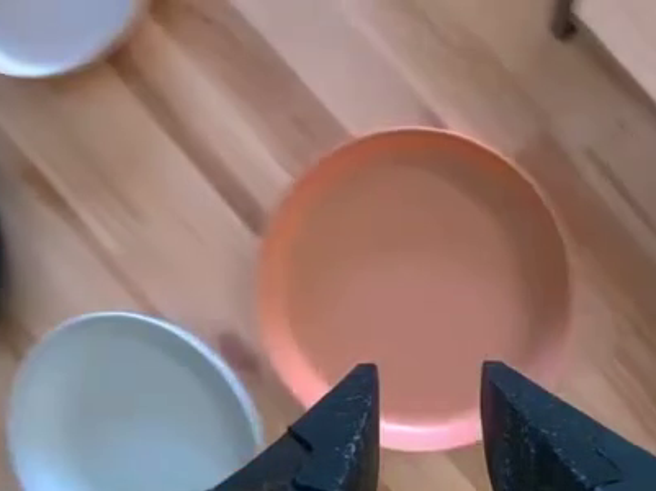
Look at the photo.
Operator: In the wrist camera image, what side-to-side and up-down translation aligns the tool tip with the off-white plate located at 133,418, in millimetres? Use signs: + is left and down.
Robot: [+189, +160]
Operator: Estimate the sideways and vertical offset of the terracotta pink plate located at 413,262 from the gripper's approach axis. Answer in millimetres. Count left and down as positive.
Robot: [-8, +39]
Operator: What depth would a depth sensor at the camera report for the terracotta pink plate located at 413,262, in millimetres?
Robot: 321
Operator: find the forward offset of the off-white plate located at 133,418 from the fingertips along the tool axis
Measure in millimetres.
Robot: 228
